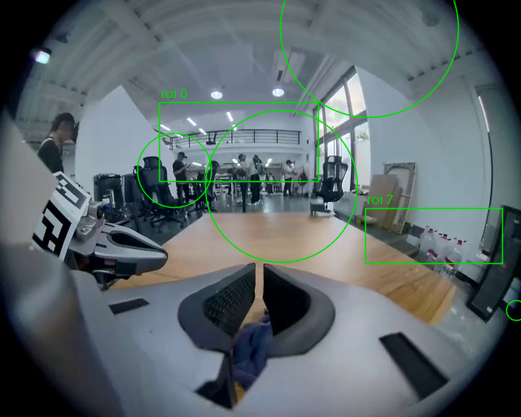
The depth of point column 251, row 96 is four hundred fifty-two centimetres.
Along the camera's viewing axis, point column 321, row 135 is four hundred fifty centimetres out.
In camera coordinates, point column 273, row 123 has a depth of five hundred sixty-three centimetres.
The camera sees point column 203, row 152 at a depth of five hundred sixty centimetres.
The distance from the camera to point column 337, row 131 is three hundred forty centimetres.
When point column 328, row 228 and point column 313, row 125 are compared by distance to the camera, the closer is point column 328, row 228.
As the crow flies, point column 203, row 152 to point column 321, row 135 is five hundred fifty-eight centimetres.
